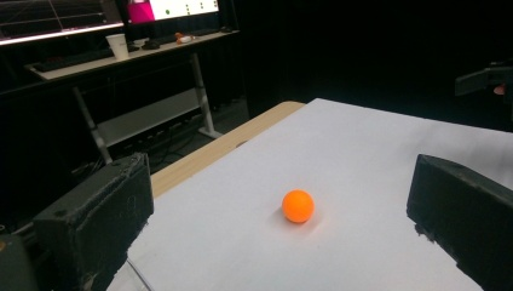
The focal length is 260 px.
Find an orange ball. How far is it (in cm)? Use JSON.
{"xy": [298, 205], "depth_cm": 31.9}
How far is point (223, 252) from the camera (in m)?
0.313
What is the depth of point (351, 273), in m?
0.273
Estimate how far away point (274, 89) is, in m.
1.456
